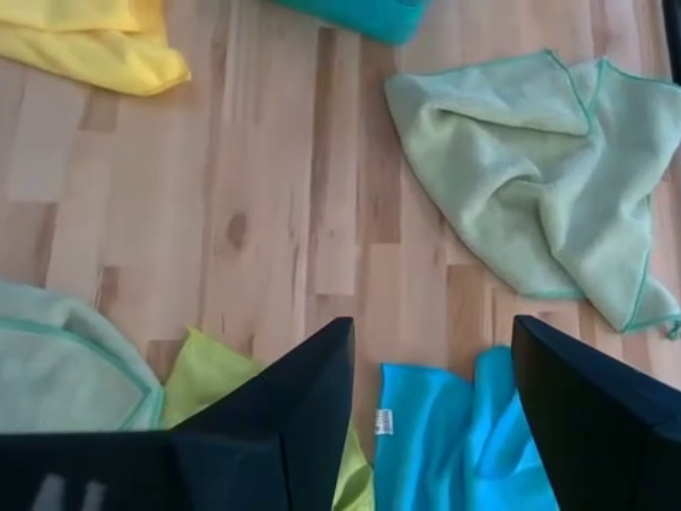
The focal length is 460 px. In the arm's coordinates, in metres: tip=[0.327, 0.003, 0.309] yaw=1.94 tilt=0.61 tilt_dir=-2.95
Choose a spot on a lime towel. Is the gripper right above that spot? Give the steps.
Lime towel: at (212, 369)
Where the gripper would land: (363, 361)
Gap right in the image ≈ -0.128 m
Gap up in the image ≈ -0.008 m
Image right, in the arm's axes = (cos(yaw), sin(yaw)) = (cos(1.94), sin(1.94)) = (-0.361, 0.933)
Image up, in the arm's axes = (-sin(yaw), cos(yaw)) = (-0.933, -0.361)
Move = gap right * image right + gap up * image up = -0.128 * (-0.361, 0.933) + (-0.008) * (-0.933, -0.361) = (0.054, -0.117) m
Target = tip + move = (0.327, 0.003) + (0.054, -0.117) = (0.381, -0.114) m
Length of the move = sqrt(0.054^2 + (-0.117)^2) = 0.129 m
Lined up (within 0.02 m)? 0.129 >= 0.02, so no
